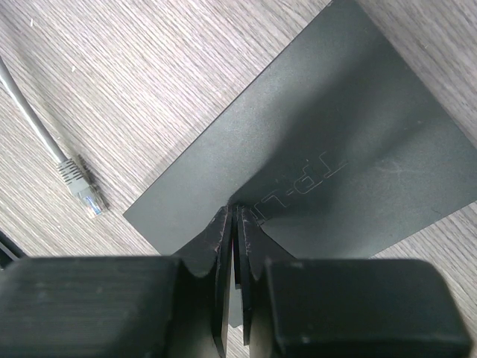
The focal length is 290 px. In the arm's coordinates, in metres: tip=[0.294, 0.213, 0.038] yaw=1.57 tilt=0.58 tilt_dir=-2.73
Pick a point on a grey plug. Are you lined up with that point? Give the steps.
Grey plug: at (83, 188)
Spot straight below the gripper: (246, 194)
Offset right in the image ≈ -0.118 m
Offset up in the image ≈ -0.010 m (as if seen from straight overhead; perspective puts the point's pixel above the landing spot)
Image right, in the arm's axes = (cos(yaw), sin(yaw)) = (cos(1.57), sin(1.57)) = (0.001, 1.000)
Image up, in the arm's axes = (-sin(yaw), cos(yaw)) = (-1.000, 0.001)
Move = offset right · image right + offset up · image up = -0.118 · (0.001, 1.000) + (-0.010) · (-1.000, 0.001) = (0.010, -0.118) m
New position = tip + move = (0.294, 0.213) + (0.010, -0.118) = (0.304, 0.095) m
Length of the move = √(0.010² + (-0.118)²) = 0.118 m
Lined up (within 0.02 m)? 0.118 ≥ 0.02, so no
